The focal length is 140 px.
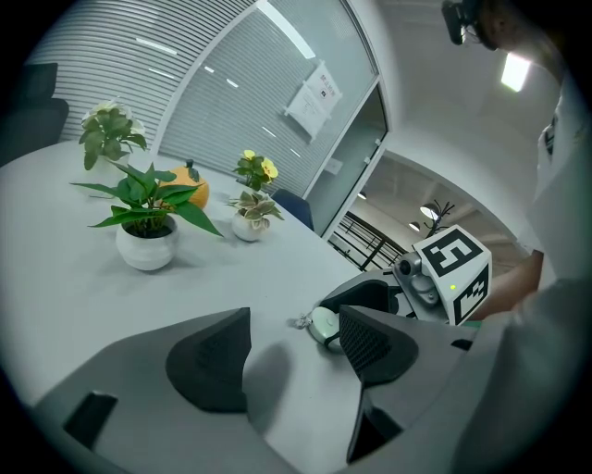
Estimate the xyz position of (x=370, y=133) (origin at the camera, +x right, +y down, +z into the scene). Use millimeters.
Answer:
(1118, -1564, 1637)

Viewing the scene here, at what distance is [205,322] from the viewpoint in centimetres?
5.5

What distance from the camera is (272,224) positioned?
0.399m

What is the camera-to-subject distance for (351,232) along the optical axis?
2.619m

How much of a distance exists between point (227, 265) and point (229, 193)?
1.181 feet

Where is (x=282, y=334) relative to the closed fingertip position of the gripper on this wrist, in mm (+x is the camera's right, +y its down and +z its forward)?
(-21, 45, 17)

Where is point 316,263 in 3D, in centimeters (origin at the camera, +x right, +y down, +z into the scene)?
(5.2, 5.9, 32.8)

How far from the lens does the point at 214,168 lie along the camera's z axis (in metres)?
0.657

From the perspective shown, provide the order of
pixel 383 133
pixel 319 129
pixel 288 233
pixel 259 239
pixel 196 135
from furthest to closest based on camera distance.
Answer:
pixel 383 133
pixel 319 129
pixel 196 135
pixel 288 233
pixel 259 239

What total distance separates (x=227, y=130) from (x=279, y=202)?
20.52 inches

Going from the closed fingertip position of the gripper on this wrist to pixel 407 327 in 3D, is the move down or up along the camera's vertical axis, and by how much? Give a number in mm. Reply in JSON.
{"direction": "up", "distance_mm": 18}

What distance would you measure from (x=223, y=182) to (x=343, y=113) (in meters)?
1.157

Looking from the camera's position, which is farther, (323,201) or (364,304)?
(323,201)

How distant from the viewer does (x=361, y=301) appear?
0.605ft

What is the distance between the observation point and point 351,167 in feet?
5.996

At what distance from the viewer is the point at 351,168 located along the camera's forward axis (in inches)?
72.29

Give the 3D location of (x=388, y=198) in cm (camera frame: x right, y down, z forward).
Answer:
(238.3, -102.6, 309.0)

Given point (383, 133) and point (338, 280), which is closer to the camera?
point (338, 280)

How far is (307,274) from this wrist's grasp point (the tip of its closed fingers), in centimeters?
15.2

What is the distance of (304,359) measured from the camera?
0.366 feet

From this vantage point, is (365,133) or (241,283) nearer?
(241,283)

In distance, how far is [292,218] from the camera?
58.9cm

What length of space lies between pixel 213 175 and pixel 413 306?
0.770 m

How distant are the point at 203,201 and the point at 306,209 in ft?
2.708

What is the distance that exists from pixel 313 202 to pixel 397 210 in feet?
8.225

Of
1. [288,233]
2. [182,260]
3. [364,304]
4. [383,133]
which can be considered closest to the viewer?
[182,260]

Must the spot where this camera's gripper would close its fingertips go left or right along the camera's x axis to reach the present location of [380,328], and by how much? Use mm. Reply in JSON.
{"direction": "right", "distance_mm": 30}
